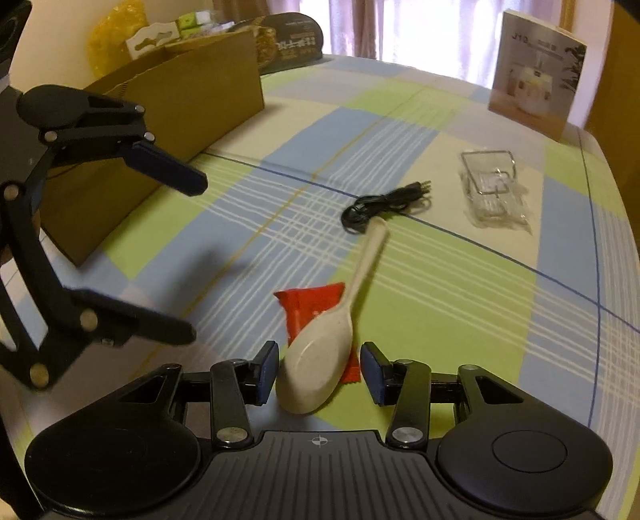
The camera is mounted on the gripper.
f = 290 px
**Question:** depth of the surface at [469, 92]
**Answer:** The camera is 41.5 centimetres from the surface at [469, 92].

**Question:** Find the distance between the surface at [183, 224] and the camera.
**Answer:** Roughly 25.7 centimetres from the viewpoint.

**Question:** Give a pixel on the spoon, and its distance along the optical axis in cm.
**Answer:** [320, 360], 13.5 centimetres

